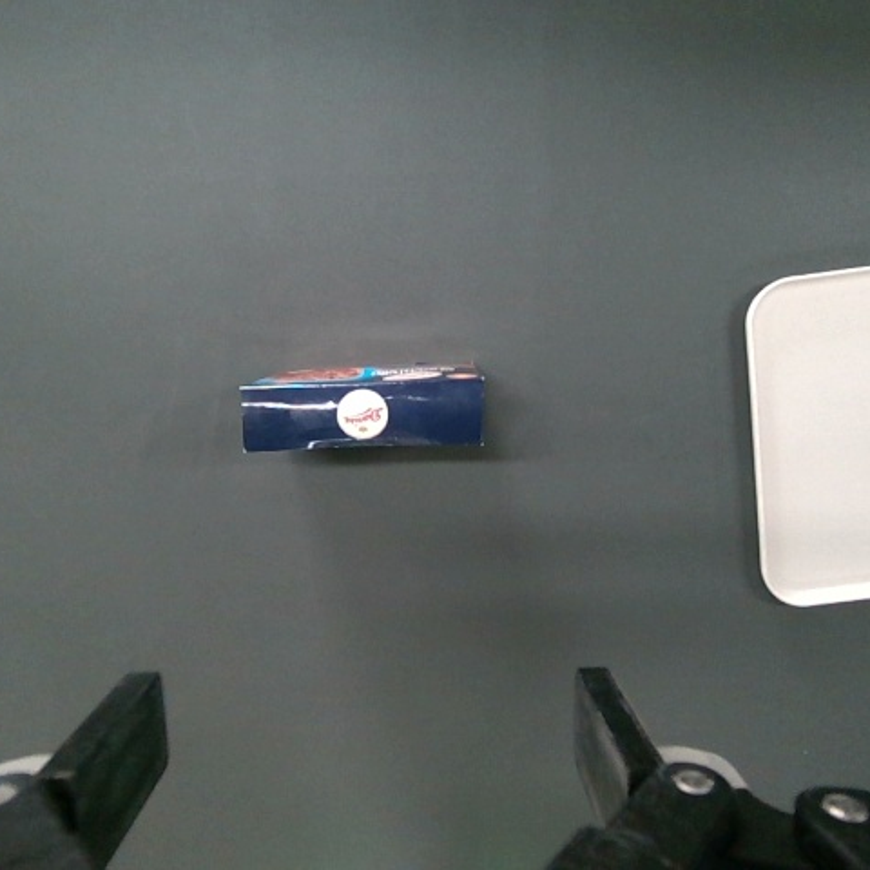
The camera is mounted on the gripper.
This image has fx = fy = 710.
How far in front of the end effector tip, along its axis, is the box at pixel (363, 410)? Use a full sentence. Projected onto the approach axis, the distance from the fingertips to the box at pixel (363, 410) comes to 28.1 cm.
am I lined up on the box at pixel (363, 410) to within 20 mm no
